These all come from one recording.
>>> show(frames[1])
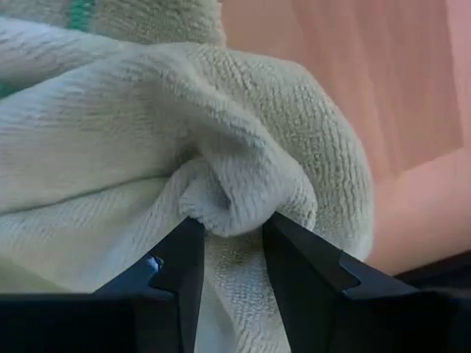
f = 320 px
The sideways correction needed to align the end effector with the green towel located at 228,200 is 0.005 metres left.
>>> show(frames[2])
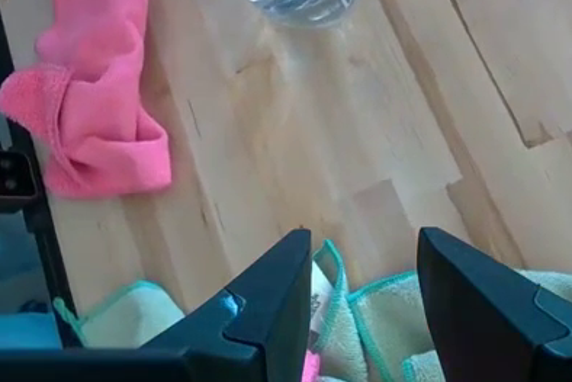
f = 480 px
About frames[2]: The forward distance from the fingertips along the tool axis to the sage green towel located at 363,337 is 0.159 metres.
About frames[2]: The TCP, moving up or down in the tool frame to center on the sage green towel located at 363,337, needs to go 0.155 metres down.
